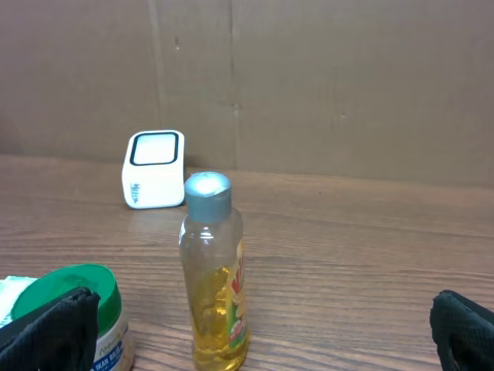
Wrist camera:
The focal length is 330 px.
**Relative to the green-lidded jar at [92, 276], is the camera's pointing error a leftward one?**
no

**Looking through the wrist camera, on which side of the gripper would you not find the green-lidded jar: right or left?**
right

